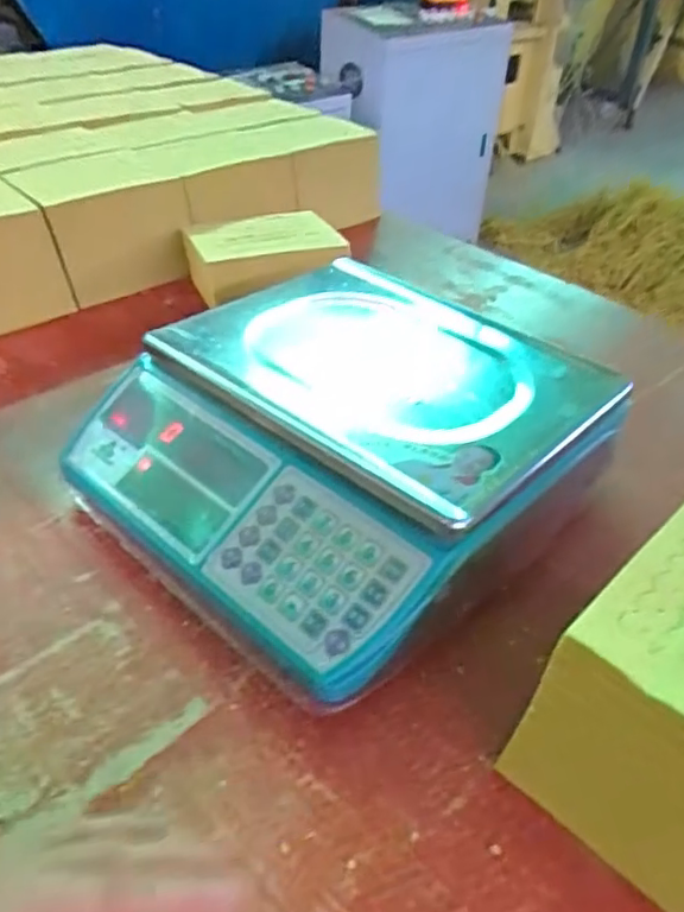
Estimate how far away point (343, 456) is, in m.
0.48
